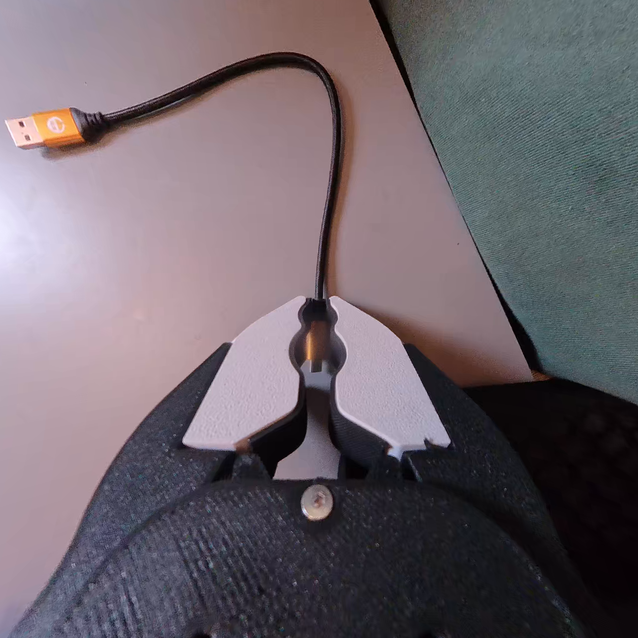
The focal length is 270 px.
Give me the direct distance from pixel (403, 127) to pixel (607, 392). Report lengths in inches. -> The distance is about 7.0in.
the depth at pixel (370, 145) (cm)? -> About 14.8cm.
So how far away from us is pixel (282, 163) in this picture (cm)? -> It's about 14.6cm away.
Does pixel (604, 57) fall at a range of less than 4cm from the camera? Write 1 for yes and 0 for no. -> 0
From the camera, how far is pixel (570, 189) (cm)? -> Its depth is about 10.4cm.
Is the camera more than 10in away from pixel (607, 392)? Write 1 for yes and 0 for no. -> 0
